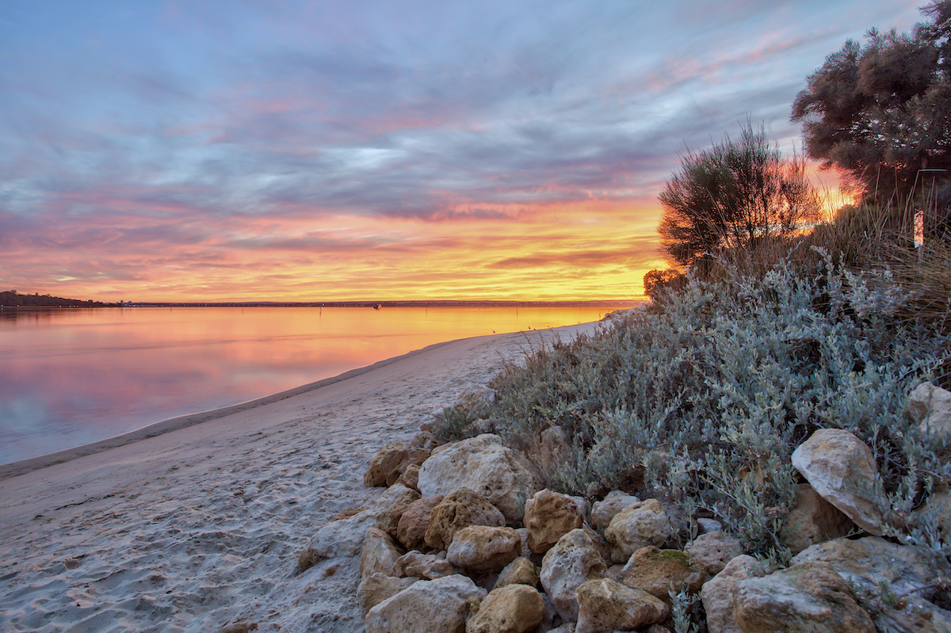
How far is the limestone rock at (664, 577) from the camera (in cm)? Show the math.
Edges: (630, 557), (701, 587)
Physical size ≈ 34.1 cm
Size in pixels = sqrt((701 - 630)^2 + (587 - 557)^2) = 77 px
Focal length ≈ 450 px
Depth = focal length * physical size / size in pixels = 450 * 34.1 / 77 = 199.3 cm
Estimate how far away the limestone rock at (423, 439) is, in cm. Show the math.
Edges: (416, 433), (431, 450)
Physical size ≈ 24.6 cm
Size in pixels = sqrt((431 - 416)^2 + (450 - 433)^2) = 23 px
Depth = focal length * physical size / size in pixels = 450 * 24.6 / 23 = 481.3 cm
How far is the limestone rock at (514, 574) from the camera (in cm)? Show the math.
Edges: (498, 576), (539, 576)
Physical size ≈ 20.8 cm
Size in pixels = 539 - 498 = 41 px
Depth = focal length * physical size / size in pixels = 450 * 20.8 / 41 = 228.3 cm
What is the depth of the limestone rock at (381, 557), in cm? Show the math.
Edges: (369, 527), (369, 576)
Physical size ≈ 29.4 cm
Size in pixels = 576 - 527 = 49 px
Depth = focal length * physical size / size in pixels = 450 * 29.4 / 49 = 270.0 cm
